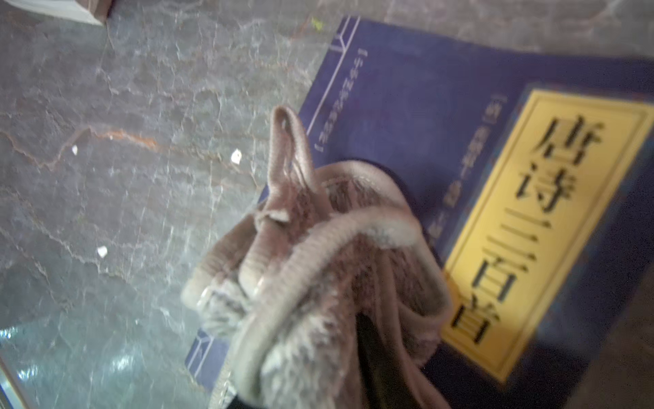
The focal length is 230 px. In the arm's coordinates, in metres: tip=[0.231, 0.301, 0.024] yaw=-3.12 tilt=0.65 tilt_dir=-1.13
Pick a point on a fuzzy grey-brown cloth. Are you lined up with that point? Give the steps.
Fuzzy grey-brown cloth: at (291, 328)
Spot straight below the gripper: (329, 325)
Offset right in the picture ~ 0.006 m (measured parallel to the ground, though from here the point appears left of the landing spot)
Offset up in the picture ~ 0.019 m
Picture right, in the arm's axes = (cos(yaw), sin(yaw)) = (cos(-3.12), sin(-3.12)) = (-1.000, -0.022)
Picture up, in the arm's axes = (-sin(yaw), cos(yaw)) = (0.022, -1.000)
Move = offset right * picture right + offset up * picture up = 0.006 * (-1.000, -0.022) + 0.019 * (0.022, -1.000) = (-0.006, -0.019) m
New position = tip + move = (0.231, 0.301) + (-0.006, -0.019) = (0.225, 0.282) m
Length of the move = sqrt((-0.006)**2 + (-0.019)**2) = 0.01992 m
Lined up (within 0.02 m)? 0.01992 < 0.02, so yes
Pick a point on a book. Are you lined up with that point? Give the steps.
Book: at (509, 139)
Spot straight below the gripper: (329, 325)
Offset right in the picture ~ 0.072 m
Offset up in the picture ~ 0.072 m
Picture right, in the arm's axes = (cos(yaw), sin(yaw)) = (cos(-3.12), sin(-3.12)) = (-1.000, -0.022)
Picture up, in the arm's axes = (-sin(yaw), cos(yaw)) = (0.022, -1.000)
Move = offset right * picture right + offset up * picture up = 0.072 * (-1.000, -0.022) + 0.072 * (0.022, -1.000) = (-0.070, -0.074) m
New position = tip + move = (0.231, 0.301) + (-0.070, -0.074) = (0.161, 0.227) m
Length of the move = sqrt((-0.070)**2 + (-0.074)**2) = 0.102 m
Lined up (within 0.02 m)? 0.102 >= 0.02, so no
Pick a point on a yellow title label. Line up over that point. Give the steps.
Yellow title label: at (575, 141)
Spot straight below the gripper: (329, 325)
Offset right in the picture ~ 0.091 m
Offset up in the picture ~ 0.069 m
Picture right, in the arm's axes = (cos(yaw), sin(yaw)) = (cos(-3.12), sin(-3.12)) = (-1.000, -0.022)
Picture up, in the arm's axes = (-sin(yaw), cos(yaw)) = (0.022, -1.000)
Move = offset right * picture right + offset up * picture up = 0.091 * (-1.000, -0.022) + 0.069 * (0.022, -1.000) = (-0.089, -0.071) m
New position = tip + move = (0.231, 0.301) + (-0.089, -0.071) = (0.142, 0.230) m
Length of the move = sqrt((-0.089)**2 + (-0.071)**2) = 0.114 m
Lined up to begin with (within 0.02 m)? 0.114 >= 0.02, so no
